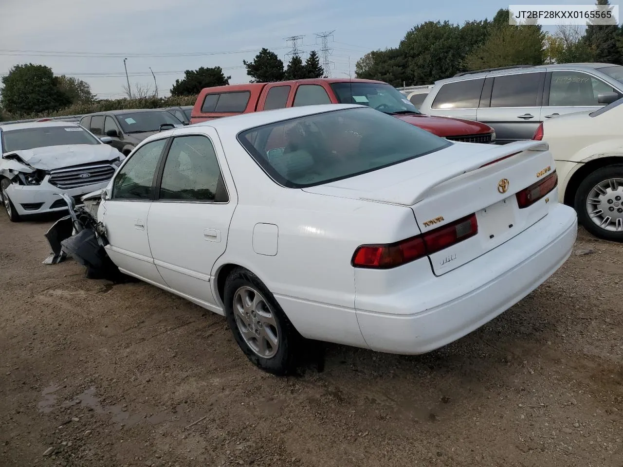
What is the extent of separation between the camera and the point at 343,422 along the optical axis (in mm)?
2723

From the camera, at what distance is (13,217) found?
893 centimetres

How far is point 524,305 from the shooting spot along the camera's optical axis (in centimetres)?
383

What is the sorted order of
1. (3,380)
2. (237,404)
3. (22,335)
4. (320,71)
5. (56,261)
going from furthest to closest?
(320,71), (56,261), (22,335), (3,380), (237,404)

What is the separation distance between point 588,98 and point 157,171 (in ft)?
19.8

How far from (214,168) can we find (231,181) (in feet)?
0.93

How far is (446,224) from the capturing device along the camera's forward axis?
2486 mm

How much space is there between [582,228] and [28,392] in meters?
5.46

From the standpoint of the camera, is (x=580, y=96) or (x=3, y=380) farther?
(x=580, y=96)

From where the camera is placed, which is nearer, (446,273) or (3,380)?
(446,273)

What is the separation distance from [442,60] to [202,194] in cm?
6841

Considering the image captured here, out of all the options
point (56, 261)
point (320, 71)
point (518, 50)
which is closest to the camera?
point (56, 261)

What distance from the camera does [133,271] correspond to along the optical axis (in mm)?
4586

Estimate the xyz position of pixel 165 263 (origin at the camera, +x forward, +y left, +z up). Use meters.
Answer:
(3.87, 1.11, -0.23)

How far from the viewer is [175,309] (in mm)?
4539

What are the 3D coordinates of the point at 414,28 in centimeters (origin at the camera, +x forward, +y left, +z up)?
(7412, -1505, 2985)

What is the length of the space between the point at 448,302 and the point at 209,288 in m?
1.70

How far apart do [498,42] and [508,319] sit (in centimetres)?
4625

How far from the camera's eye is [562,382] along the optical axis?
2.84m

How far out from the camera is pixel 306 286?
2648 mm

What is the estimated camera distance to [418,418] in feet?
8.80

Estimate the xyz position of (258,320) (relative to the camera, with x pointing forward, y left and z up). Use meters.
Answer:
(3.15, 0.33, -0.54)

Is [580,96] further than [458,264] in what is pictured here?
Yes
